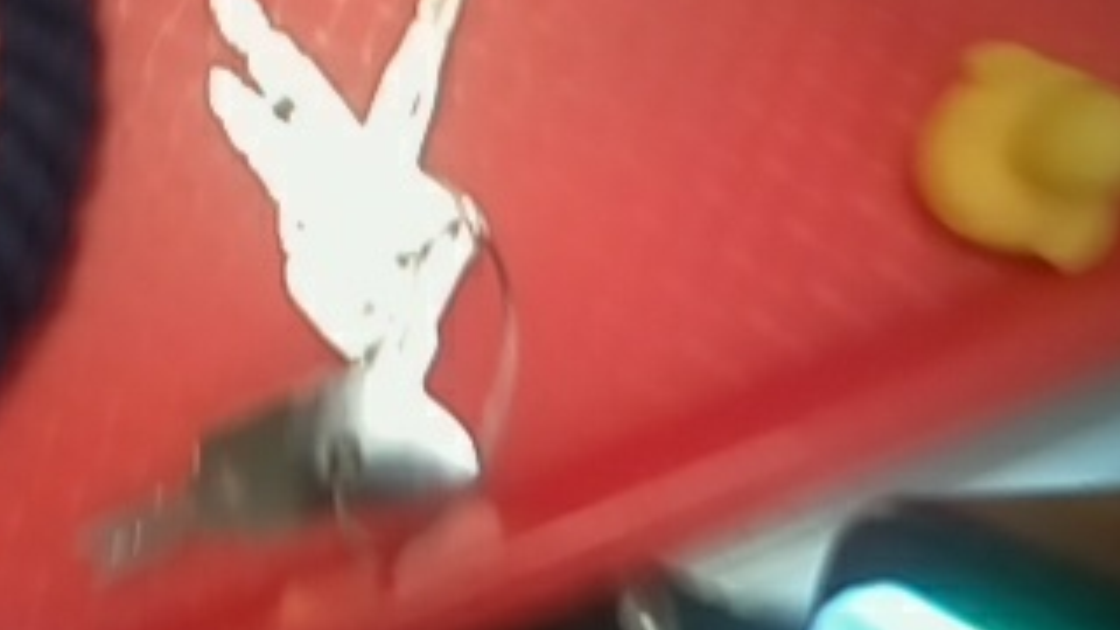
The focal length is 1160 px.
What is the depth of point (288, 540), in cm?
18.8
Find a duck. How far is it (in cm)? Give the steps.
Location: (1034, 159)
Edge pixels: (989, 246), (1078, 68)
Apparent span = √((1078 - 989)² + (246 - 68)²) = 199 px
True span ≈ 3.1 cm
Depth = focal length · true span / apparent span = 1160 · 3.1 / 199 = 18.1 cm
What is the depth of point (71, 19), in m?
0.182
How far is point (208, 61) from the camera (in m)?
0.193
